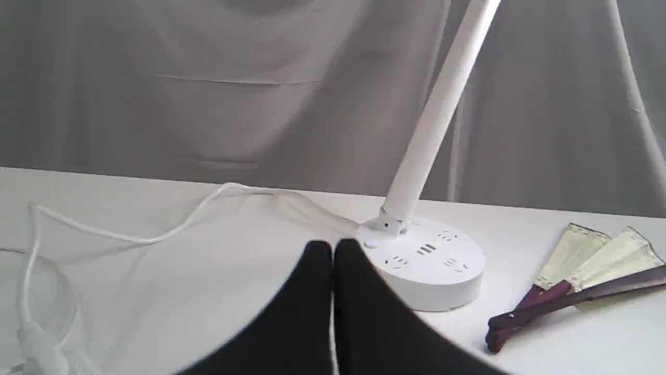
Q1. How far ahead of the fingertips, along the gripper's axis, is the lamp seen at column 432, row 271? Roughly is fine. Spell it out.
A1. thirty centimetres

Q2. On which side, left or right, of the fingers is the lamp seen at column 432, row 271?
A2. right

